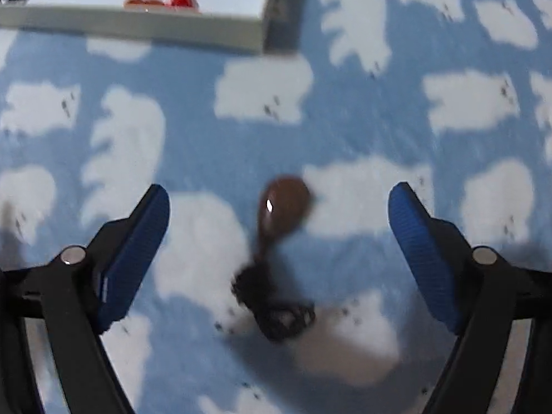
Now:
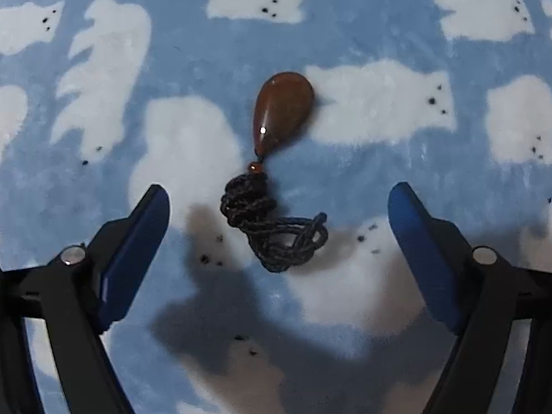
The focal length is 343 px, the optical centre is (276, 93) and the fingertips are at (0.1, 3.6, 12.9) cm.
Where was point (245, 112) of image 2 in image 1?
[251, 210]
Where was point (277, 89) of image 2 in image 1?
[278, 191]
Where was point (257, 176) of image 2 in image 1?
[260, 265]
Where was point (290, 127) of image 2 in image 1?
[288, 222]
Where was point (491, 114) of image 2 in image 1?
[467, 201]
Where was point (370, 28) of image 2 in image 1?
[362, 125]
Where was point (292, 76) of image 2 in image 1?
[291, 179]
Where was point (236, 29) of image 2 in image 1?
[242, 131]
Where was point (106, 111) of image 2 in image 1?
[128, 200]
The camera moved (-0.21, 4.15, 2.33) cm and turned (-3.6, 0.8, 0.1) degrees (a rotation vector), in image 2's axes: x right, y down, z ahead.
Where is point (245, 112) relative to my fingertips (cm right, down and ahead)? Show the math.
Same point in image 1: (251, 210)
Lens distortion: small
With the camera's turn undone = (251, 210) rotated by (3.6, -0.8, -0.1) degrees = (247, 187)
Shift in y = 187 - 112 = 75 px
Pixels from centre = 187 - 93 = 94 px
Depth = (focal length * move down - pixels from centre * move ahead) / shift = (343 * 4.15 - 94 * 2.33) / 75 = (1423.45 - 219.02) / 75 = 1204.43 / 75 = 16.1 cm
Right of the camera = (x - centre x) * depth / focal length = (245 - 276) * 16.1 / 343 = -1.5 cm
Down from the camera = (y - centre y) * depth / focal length = (112 - 93) * 16.1 / 343 = 0.9 cm
Offset = (right, down, depth) - fingertips = (-1.5, 0.9, 16.1) - (0.1, 3.6, 12.9) = (-1.6, -2.7, 3.2) cm
If I closed now, would that point be between the fingertips? no
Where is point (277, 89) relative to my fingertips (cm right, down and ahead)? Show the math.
Same point in image 1: (278, 191)
Lens distortion: small
With the camera's turn undone = (278, 191) rotated by (3.6, -0.8, -0.1) degrees = (273, 168)
Shift in y = 168 - 89 = 79 px
Pixels from centre = 168 - 93 = 75 px
Depth = (focal length * move down - pixels from centre * move ahead) / shift = (343 * 4.15 - 75 * 2.33) / 79 = (1423.45 - 174.75) / 79 = 1248.7 / 79 = 15.8 cm
Right of the camera = (x - centre x) * depth / focal length = (277 - 276) * 15.8 / 343 = 0.0 cm
Down from the camera = (y - centre y) * depth / focal length = (89 - 93) * 15.8 / 343 = -0.2 cm
Offset = (right, down, depth) - fingertips = (0.0, -0.2, 15.8) - (0.1, 3.6, 12.9) = (-0.1, -3.8, 2.9) cm
If I closed now, would that point be between the fingertips? no
